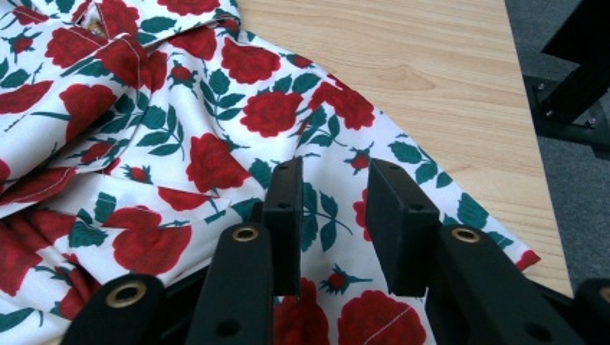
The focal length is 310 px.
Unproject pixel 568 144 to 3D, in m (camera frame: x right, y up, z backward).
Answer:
(0.976, 0.103, -1.146)

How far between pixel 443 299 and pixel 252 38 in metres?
0.209

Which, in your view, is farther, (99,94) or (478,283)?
(99,94)

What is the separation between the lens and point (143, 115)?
17.8 centimetres

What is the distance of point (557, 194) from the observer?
103.1 cm

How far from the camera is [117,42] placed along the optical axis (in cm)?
17.5

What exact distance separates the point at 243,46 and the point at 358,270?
159 millimetres

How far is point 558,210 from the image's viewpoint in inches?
39.32

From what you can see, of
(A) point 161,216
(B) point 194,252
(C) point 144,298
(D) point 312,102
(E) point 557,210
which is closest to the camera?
(C) point 144,298

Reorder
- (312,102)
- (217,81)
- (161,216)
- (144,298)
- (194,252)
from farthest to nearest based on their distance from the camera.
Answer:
(217,81) > (312,102) > (161,216) > (194,252) > (144,298)

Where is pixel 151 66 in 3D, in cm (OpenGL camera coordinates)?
(-9.6, 6.6, -19.4)

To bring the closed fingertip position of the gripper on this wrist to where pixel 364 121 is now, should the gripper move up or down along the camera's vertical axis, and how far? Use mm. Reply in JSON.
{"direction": "up", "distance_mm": 35}

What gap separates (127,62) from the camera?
174 millimetres

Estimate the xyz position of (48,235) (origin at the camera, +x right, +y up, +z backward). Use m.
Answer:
(-0.113, -0.028, -0.137)

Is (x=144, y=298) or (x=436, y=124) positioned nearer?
(x=144, y=298)

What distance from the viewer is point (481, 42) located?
0.773 feet

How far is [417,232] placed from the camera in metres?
0.074

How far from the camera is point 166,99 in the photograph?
181mm

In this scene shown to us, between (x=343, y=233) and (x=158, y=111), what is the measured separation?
12.6cm

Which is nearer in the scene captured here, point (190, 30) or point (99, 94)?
point (99, 94)

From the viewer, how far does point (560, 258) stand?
0.489 ft

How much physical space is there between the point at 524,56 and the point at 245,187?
169.9cm

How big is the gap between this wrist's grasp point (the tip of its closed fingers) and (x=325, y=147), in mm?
51

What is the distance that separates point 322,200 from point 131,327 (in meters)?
0.106

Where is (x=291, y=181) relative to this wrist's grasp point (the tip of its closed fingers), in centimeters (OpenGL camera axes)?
(-1.3, 0.4, 2.1)

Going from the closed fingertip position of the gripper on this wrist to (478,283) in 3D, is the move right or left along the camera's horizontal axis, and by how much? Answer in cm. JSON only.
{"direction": "right", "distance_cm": 2.2}
